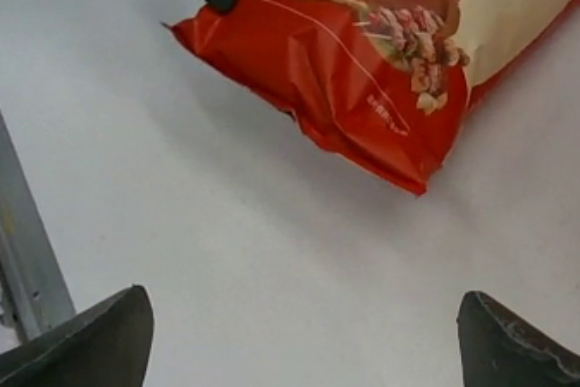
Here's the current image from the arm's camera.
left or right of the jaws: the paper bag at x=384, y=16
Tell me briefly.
Looks like right.
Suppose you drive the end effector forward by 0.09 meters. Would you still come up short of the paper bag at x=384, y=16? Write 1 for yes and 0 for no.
1
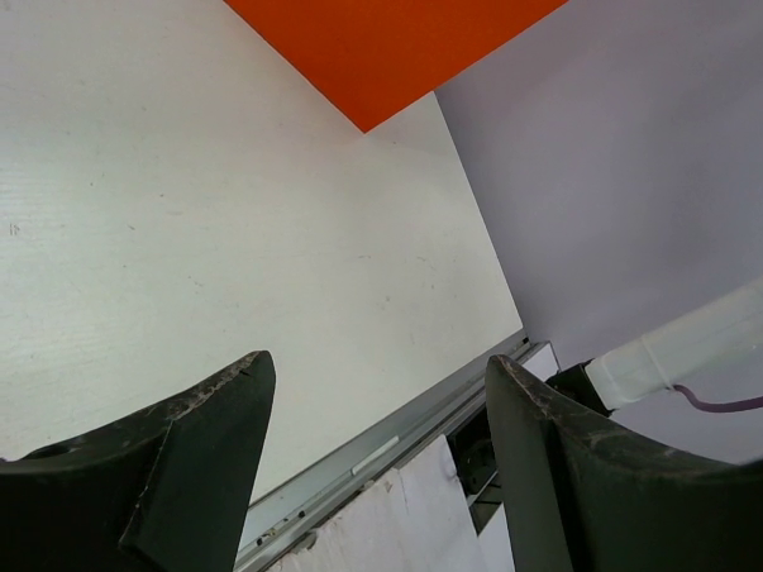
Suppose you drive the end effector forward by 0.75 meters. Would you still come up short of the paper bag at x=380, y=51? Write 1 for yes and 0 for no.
0
